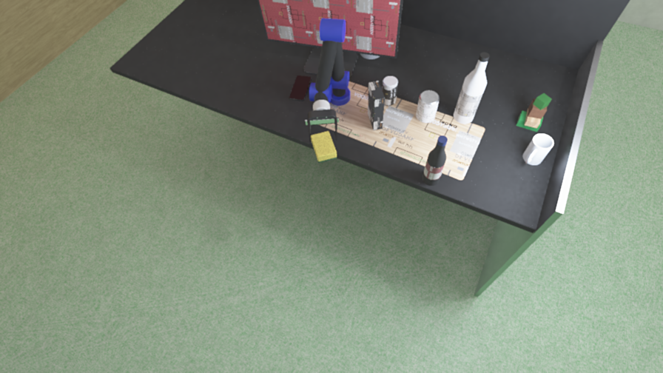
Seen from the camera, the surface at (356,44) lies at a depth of 1.6 meters.
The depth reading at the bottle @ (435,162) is 1.2 meters.
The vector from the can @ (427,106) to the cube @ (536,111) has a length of 0.4 meters.
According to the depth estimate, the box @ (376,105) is 1.4 meters from the camera.
